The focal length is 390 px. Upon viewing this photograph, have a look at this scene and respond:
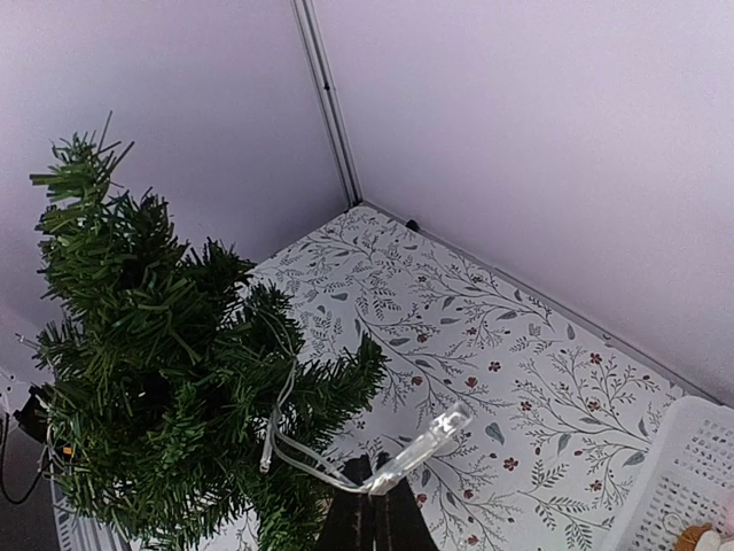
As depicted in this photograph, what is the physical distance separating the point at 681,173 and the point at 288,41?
0.708m

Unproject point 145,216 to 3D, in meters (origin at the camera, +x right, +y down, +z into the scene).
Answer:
(-0.100, -0.025, 0.154)

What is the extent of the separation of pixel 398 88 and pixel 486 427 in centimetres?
53.5

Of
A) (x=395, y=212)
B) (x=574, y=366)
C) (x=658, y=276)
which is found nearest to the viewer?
(x=658, y=276)

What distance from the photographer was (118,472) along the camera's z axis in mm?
162

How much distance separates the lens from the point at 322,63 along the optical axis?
0.722 m

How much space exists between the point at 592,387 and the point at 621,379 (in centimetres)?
4.5

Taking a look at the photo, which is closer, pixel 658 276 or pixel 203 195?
pixel 658 276

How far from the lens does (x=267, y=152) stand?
30.18 inches

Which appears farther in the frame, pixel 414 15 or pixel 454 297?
pixel 454 297

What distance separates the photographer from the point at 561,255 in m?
0.521

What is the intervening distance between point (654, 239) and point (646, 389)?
7.84 inches

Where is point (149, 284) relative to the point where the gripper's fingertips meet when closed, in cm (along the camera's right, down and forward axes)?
(-9.6, -4.8, 5.8)

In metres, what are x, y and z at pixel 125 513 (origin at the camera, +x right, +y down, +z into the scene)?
(-0.131, 0.129, 0.154)

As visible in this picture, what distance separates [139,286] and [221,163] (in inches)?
25.05

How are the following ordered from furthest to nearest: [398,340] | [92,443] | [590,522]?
[398,340]
[590,522]
[92,443]

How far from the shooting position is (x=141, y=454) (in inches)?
6.52

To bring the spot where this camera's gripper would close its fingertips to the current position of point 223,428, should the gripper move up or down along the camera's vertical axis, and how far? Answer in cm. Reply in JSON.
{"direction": "down", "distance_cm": 2.6}

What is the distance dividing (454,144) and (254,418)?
0.521 m

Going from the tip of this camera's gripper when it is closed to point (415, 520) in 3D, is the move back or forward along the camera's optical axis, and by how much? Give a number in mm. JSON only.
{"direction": "back", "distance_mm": 29}

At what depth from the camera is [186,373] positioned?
167 millimetres

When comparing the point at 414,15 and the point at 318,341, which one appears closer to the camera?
the point at 414,15

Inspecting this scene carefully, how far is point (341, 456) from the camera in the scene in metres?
0.453

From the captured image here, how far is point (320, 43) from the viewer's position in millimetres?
694

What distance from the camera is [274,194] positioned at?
82.2cm

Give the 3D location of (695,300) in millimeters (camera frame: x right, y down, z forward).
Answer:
(396, 32, 358)

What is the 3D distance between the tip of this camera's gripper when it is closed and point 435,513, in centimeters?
36.1
